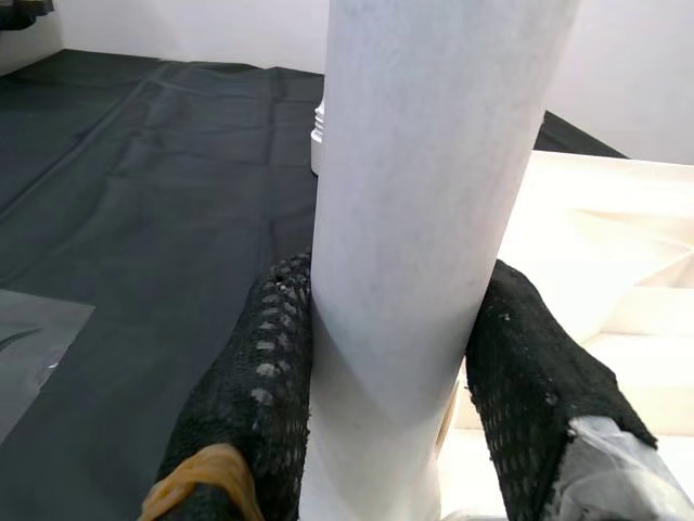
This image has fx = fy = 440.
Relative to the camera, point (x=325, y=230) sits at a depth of 7.2 centimetres.
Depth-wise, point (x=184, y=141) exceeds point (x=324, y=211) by 35.7 centimetres.
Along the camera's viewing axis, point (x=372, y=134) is 6.0 centimetres out.
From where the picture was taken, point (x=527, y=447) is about 6.2 centimetres away.
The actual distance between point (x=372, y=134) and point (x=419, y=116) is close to 0.7 centimetres.
